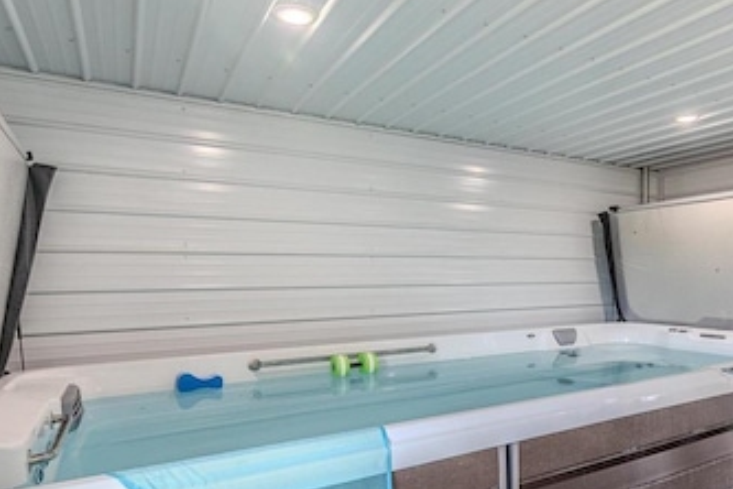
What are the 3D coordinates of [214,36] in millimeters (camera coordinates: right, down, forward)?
(-576, -846, 2571)

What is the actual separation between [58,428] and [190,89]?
5.92ft

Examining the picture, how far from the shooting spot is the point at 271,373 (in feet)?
10.5

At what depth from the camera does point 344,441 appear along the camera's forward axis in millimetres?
1292

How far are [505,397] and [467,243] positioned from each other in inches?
71.6

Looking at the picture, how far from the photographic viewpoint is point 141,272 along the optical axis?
331cm

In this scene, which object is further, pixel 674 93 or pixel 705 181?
pixel 705 181

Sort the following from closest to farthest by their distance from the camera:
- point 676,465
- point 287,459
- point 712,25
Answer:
1. point 287,459
2. point 676,465
3. point 712,25

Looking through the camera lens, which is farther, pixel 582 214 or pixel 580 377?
pixel 582 214

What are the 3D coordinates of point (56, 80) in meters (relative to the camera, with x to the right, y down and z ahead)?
(-1.45, -0.78, 3.22)

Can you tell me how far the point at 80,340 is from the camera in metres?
3.20

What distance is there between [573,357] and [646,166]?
6.68ft

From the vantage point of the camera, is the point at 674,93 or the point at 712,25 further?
the point at 674,93

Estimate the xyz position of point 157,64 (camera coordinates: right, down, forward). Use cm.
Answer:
(-92, -82, 297)

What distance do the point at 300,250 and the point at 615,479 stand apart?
2.41 meters

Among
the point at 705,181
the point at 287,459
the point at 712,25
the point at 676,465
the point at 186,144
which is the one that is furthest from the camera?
the point at 705,181

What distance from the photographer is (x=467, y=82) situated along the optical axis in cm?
292

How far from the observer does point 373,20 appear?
7.60ft

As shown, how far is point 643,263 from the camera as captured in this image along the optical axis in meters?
4.22

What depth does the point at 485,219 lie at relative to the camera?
4186mm

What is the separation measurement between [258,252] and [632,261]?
2.93 metres

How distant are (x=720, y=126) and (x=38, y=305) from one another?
4114mm

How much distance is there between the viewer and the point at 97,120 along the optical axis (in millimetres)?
3291
